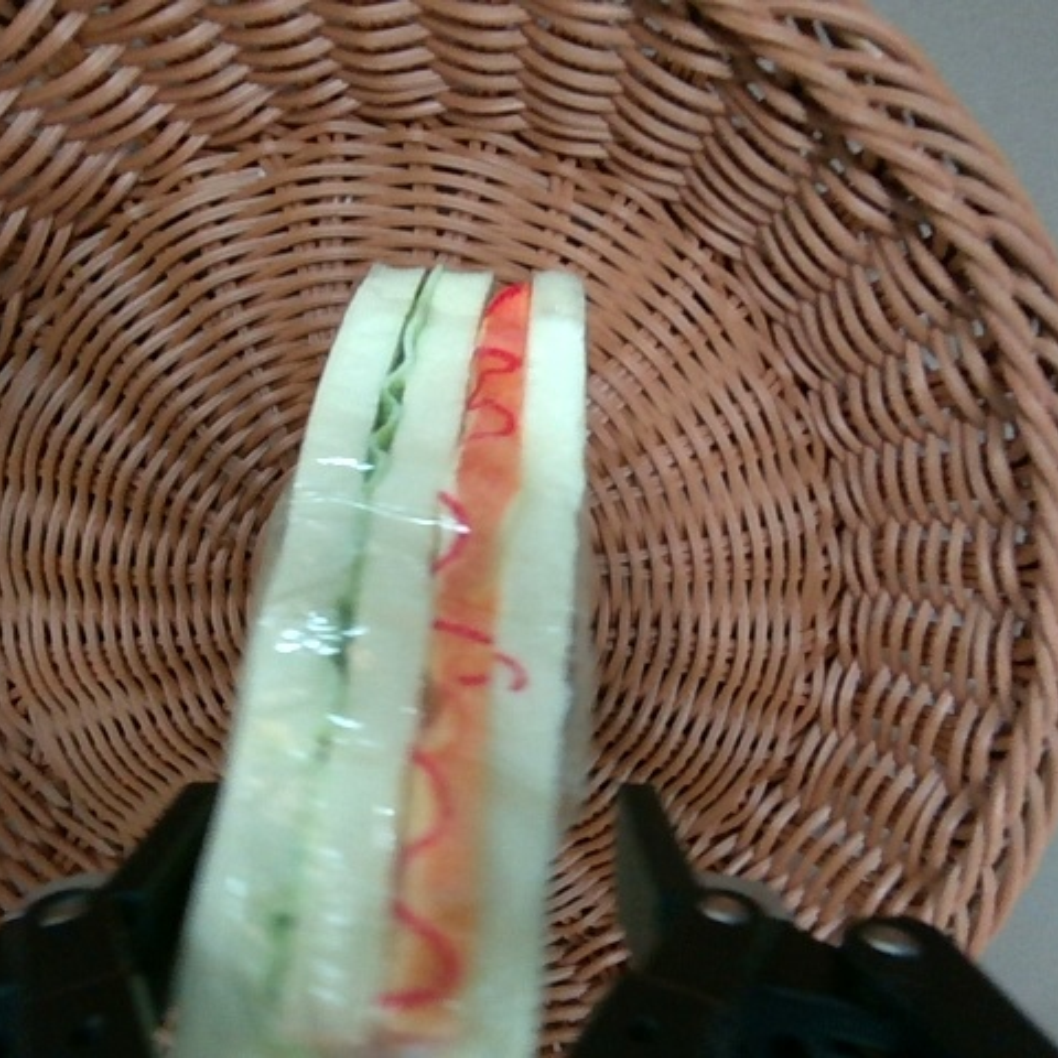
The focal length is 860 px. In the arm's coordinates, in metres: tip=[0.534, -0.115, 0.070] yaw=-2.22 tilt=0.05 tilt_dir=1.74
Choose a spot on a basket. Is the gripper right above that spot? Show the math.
Basket: at (80, 225)
Where the gripper would land: (427, 814)
Offset right in the image ≈ -0.082 m
Offset up in the image ≈ 0.116 m
Image right, in the arm's axes = (cos(yaw), sin(yaw)) = (cos(-2.22), sin(-2.22)) = (-0.605, -0.797)
Image up, in the arm's axes = (-sin(yaw), cos(yaw)) = (0.797, -0.605)
Move = offset right × image right + offset up × image up = -0.082 × (-0.605, -0.797) + 0.116 × (0.797, -0.605) = (0.142, -0.005) m
New position = tip + move = (0.534, -0.115) + (0.142, -0.005) = (0.676, -0.120) m
Distance to move = √(0.142² + (-0.005)²) = 0.142 m
Lined up (within 0.02 m)? 0.142 ≥ 0.02, so no
